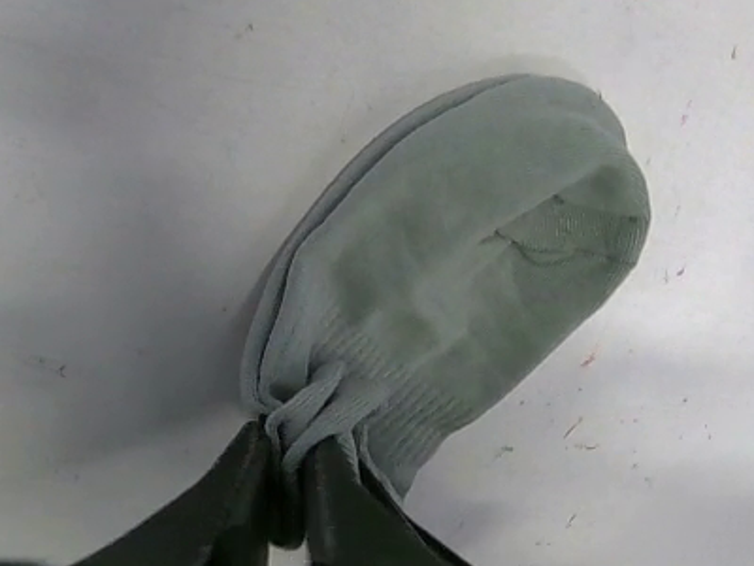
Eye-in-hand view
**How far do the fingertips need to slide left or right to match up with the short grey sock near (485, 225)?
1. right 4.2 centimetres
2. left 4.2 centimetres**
1.

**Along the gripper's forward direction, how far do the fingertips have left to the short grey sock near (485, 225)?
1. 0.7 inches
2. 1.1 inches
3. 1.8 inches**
3.

